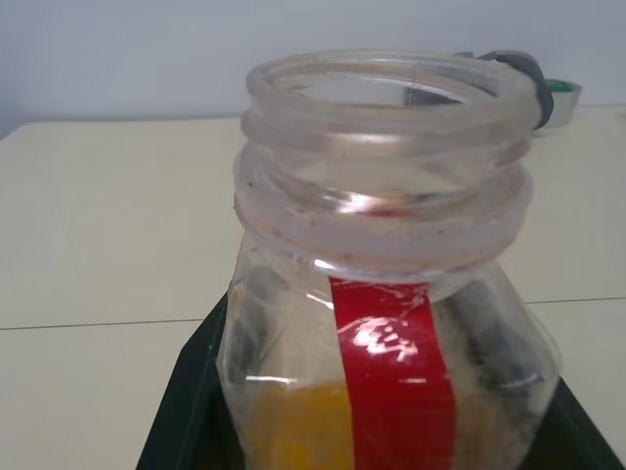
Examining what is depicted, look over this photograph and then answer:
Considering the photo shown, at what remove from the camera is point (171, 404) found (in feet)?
0.205

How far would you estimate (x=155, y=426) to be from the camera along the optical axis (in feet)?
0.197

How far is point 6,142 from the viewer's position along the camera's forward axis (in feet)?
1.692

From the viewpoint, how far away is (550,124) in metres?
0.491

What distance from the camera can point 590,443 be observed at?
0.202ft

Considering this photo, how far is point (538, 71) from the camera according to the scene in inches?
12.80
